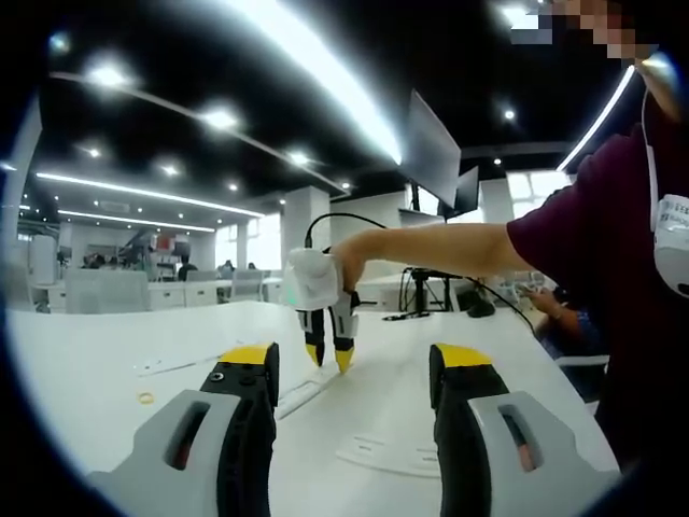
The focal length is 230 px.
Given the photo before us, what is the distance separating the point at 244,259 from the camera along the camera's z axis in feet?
18.701

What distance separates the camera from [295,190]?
4.841 metres

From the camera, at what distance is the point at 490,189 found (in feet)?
12.751

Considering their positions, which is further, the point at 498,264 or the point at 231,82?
the point at 231,82

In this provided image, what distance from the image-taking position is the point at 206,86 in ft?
5.392

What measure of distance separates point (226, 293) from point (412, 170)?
8.329 ft

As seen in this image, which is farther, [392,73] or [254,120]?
[254,120]

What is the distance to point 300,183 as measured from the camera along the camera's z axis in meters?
4.586

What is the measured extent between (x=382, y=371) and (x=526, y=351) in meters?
0.289

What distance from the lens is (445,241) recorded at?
308mm

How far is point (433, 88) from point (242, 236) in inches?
222.55

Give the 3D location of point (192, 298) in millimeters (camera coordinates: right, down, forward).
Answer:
(-1702, 489, 1976)

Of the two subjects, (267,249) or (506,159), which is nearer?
(506,159)

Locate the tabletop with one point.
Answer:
[108,367]

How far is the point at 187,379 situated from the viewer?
26.6 centimetres

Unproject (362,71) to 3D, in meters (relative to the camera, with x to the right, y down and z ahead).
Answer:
(0.119, -1.936, 1.863)

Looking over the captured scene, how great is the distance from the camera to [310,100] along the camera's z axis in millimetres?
2296

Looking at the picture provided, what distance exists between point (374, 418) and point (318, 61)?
7.194 ft
